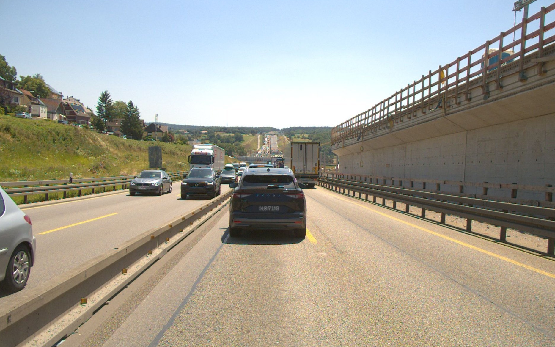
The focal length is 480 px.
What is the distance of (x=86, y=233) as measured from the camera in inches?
459

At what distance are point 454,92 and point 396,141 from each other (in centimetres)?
1259

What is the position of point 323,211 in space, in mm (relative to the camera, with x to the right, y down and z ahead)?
(1835, 1429, 19113)

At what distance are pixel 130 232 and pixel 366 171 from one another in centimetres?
3606

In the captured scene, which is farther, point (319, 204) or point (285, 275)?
point (319, 204)

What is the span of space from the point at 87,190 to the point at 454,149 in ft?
67.2

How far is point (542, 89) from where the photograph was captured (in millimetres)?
14942

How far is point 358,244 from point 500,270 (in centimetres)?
320

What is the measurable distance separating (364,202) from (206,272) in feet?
59.6

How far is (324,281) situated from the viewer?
6.84 metres

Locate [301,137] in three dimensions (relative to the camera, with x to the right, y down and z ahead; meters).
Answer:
(2.19, -3.06, 42.87)

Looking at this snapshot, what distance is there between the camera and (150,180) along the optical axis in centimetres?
2895

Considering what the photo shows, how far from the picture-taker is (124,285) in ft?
20.1

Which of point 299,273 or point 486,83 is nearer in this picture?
point 299,273

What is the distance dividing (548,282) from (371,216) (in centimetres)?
1016

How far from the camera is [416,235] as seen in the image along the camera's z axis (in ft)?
40.1

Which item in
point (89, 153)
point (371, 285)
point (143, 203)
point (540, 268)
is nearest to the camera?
point (371, 285)

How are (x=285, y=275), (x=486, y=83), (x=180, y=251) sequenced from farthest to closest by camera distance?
(x=486, y=83)
(x=180, y=251)
(x=285, y=275)

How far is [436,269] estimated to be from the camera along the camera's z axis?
7.85m

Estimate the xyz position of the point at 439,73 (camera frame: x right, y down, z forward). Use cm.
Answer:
(786, -463, 2319)

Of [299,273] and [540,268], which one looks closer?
[299,273]

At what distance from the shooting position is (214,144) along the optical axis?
2236 inches

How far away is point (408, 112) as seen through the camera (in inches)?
1127
